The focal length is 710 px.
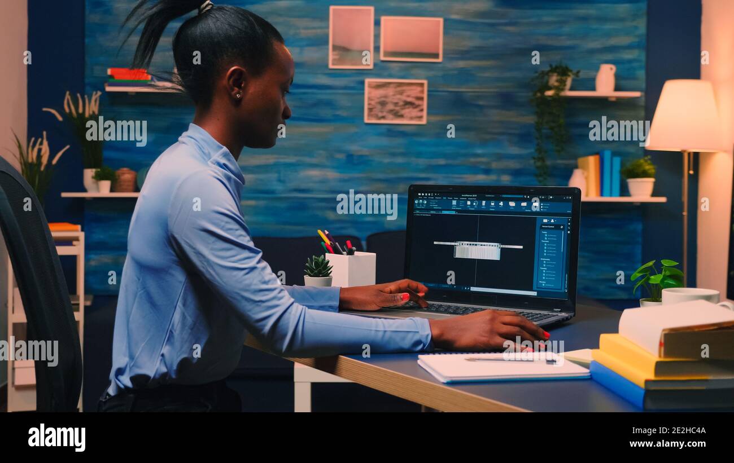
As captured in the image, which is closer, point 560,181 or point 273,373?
point 273,373

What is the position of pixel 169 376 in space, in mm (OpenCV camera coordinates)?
(-342, 252, 1221)

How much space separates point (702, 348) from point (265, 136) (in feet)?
2.80

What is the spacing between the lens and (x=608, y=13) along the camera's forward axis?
4.04 meters

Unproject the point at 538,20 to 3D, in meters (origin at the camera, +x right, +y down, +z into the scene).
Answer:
(0.98, -1.21, 4.04)

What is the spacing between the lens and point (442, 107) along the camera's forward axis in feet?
13.3

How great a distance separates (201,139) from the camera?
1.33 m

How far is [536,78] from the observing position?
158 inches

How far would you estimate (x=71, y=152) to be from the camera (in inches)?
154

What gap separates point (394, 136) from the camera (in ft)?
13.3

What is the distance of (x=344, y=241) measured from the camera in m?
3.88

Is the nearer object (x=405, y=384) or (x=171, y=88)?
(x=405, y=384)

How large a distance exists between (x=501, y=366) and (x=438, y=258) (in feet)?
2.16

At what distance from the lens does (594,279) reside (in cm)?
407

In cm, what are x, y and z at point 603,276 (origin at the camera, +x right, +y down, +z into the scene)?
(136, 26, 407)

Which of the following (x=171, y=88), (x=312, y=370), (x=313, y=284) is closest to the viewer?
(x=171, y=88)

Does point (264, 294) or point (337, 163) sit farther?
point (337, 163)

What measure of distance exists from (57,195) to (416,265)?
2810 mm

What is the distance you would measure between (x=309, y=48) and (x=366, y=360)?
310 cm

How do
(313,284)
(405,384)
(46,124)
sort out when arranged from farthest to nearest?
(46,124) > (313,284) > (405,384)

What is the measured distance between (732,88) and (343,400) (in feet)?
8.20

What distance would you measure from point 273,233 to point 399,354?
9.34 feet

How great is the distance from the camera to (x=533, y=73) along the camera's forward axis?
404 centimetres
